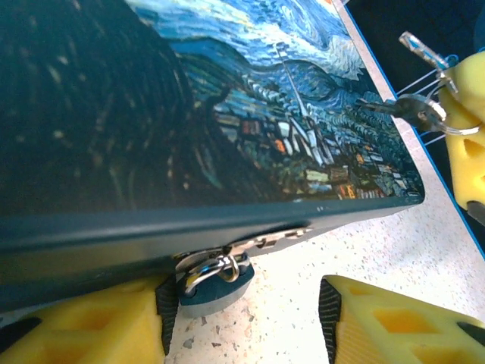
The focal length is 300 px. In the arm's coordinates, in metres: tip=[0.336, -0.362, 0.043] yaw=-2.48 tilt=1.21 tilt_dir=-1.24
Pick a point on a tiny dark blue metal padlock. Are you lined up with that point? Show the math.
Tiny dark blue metal padlock: pixel (217, 287)
Spot straight below the gripper: (239, 292)
Gap right in the image ≈ -0.008 m
Gap up in the image ≈ 0.000 m
Image right, in the arm's axes = (cos(yaw), sin(yaw)) = (cos(-2.48), sin(-2.48)) = (-0.789, -0.614)
Image up, in the arm's axes = (-sin(yaw), cos(yaw)) = (0.614, -0.789)
Move = gap right × image right + gap up × image up = -0.008 × (-0.789, -0.614) + 0.000 × (0.614, -0.789) = (0.006, 0.005) m
New position = tip + move = (0.336, -0.362) + (0.006, 0.005) = (0.342, -0.357) m
Length of the move = √(0.006² + 0.005²) = 0.008 m
Lined up (within 0.02 m)? 0.008 < 0.02, so yes
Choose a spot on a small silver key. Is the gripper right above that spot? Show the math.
Small silver key: pixel (413, 113)
Spot straight below the gripper: (239, 292)
Gap right in the image ≈ 0.015 m
Gap up in the image ≈ 0.042 m
Image right, in the arm's axes = (cos(yaw), sin(yaw)) = (cos(-2.48), sin(-2.48)) = (-0.789, -0.614)
Image up, in the arm's axes = (-sin(yaw), cos(yaw)) = (0.614, -0.789)
Move = gap right × image right + gap up × image up = 0.015 × (-0.789, -0.614) + 0.042 × (0.614, -0.789) = (0.014, -0.042) m
New position = tip + move = (0.336, -0.362) + (0.014, -0.042) = (0.350, -0.404) m
Length of the move = √(0.014² + (-0.042)²) = 0.044 m
Lined up (within 0.02 m)? 0.044 ≥ 0.02, so no
